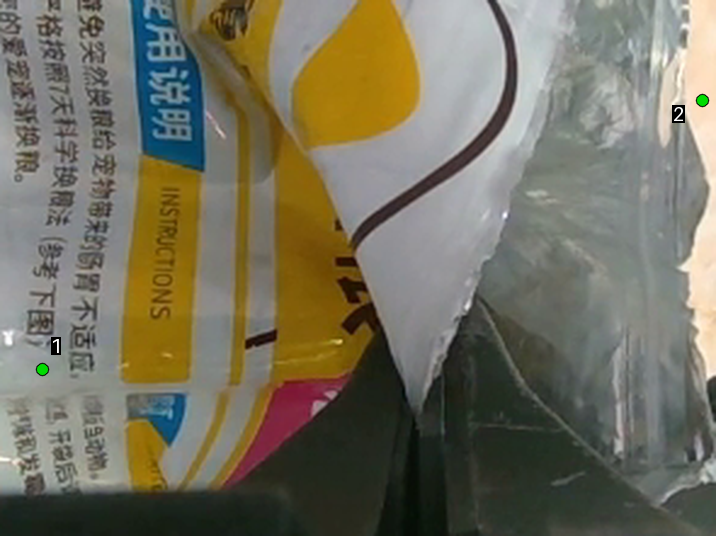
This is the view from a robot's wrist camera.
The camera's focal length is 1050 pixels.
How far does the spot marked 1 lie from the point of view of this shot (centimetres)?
about 17.2cm

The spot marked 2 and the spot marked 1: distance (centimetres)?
about 38.1cm

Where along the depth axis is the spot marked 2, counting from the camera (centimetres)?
about 47.5cm

